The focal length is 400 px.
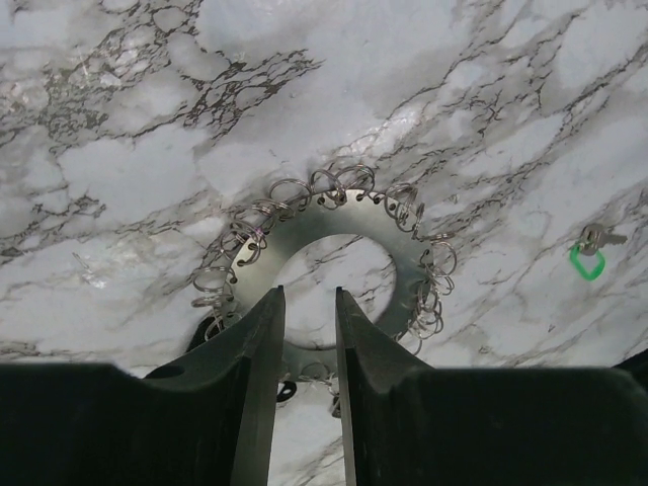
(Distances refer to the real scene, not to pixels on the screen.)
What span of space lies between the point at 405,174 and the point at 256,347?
166 millimetres

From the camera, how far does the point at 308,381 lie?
0.28 metres

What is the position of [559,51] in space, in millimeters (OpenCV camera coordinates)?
(133, -112, 224)

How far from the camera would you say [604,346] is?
0.39m

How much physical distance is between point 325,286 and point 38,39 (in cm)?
18.0

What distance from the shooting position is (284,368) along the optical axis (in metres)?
0.27

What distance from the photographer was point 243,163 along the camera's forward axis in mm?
198

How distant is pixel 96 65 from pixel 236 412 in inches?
6.25

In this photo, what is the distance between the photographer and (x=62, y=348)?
213 mm

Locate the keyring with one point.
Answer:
(304, 228)

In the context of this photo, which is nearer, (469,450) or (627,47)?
(469,450)

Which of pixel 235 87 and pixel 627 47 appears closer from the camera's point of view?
pixel 235 87

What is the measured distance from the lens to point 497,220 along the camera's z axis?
26.8cm

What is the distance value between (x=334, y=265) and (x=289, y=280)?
2.9cm

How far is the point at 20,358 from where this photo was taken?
0.684 feet

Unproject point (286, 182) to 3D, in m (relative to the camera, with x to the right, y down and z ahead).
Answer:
(-0.021, -0.034, 0.209)

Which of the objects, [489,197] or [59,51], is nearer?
[59,51]

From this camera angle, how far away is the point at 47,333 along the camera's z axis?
207 mm
